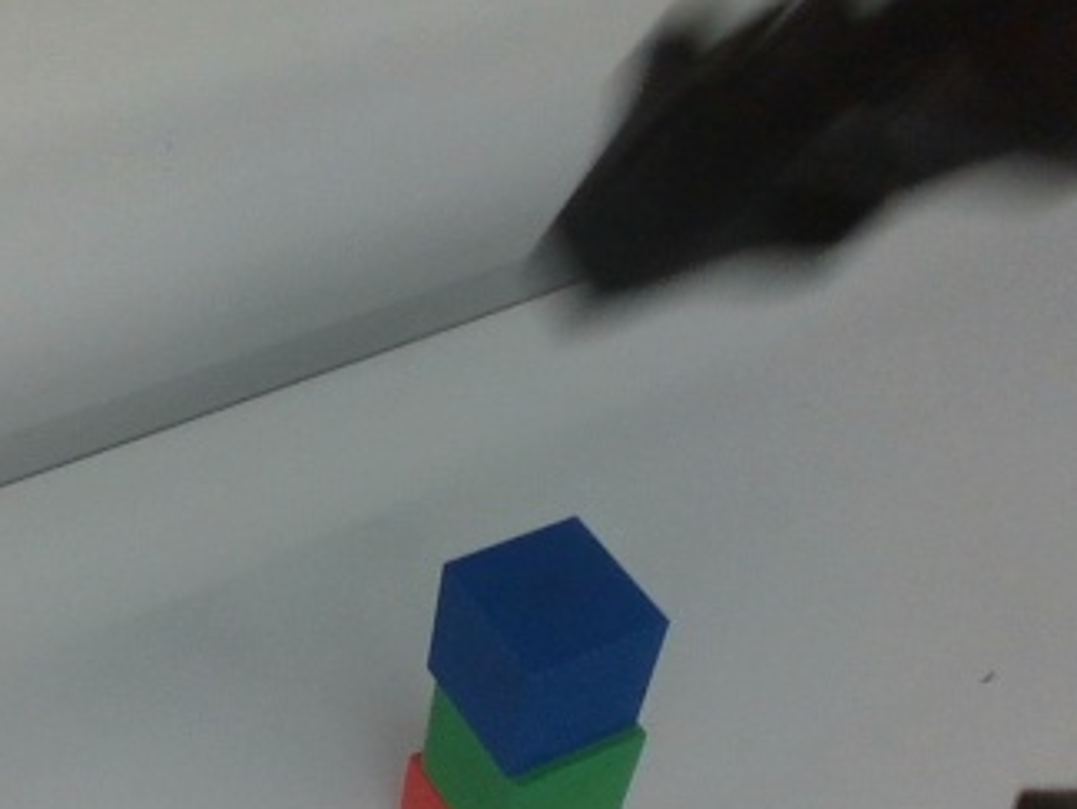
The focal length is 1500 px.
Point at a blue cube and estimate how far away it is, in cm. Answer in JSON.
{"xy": [551, 628], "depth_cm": 44.0}
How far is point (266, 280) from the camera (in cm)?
73.8
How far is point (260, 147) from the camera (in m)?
0.677
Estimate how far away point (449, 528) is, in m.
0.667
